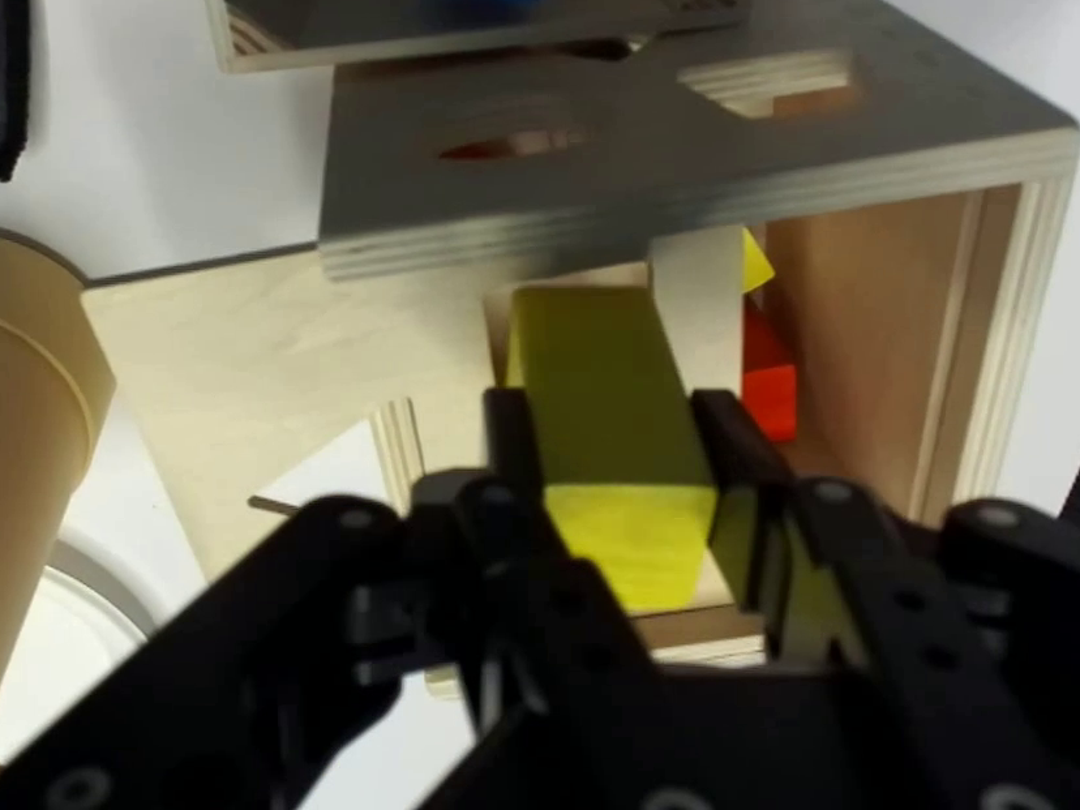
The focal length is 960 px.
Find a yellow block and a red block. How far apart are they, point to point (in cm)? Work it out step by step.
Yellow block: pixel (624, 466), depth ≈ 14.9 cm
Red block: pixel (768, 361), depth ≈ 28.9 cm
Gap in the image plane ≈ 7.3 cm
Depth gap = 28.9 − 14.9 = 14.0 cm
Total distance = √(gap in the image plane² + depth gap²) = √(7.3² + 14.0²) = 15.8 cm
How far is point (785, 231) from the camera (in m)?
0.300
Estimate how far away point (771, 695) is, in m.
0.093
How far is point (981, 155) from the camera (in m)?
0.174
